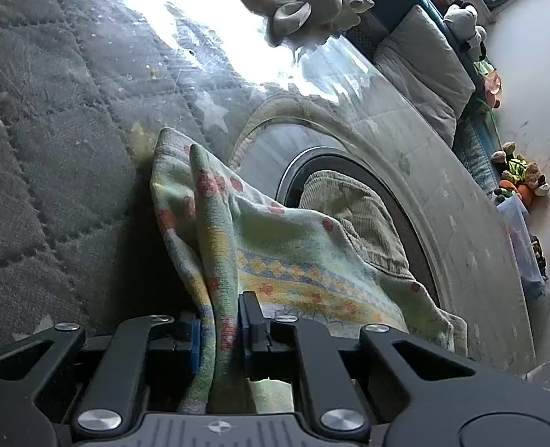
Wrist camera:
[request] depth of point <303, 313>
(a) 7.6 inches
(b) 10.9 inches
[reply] (a)
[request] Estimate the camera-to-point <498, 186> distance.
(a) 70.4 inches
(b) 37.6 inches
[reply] (a)
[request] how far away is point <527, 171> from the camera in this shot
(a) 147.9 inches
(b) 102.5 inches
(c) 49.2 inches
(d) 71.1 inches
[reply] (d)
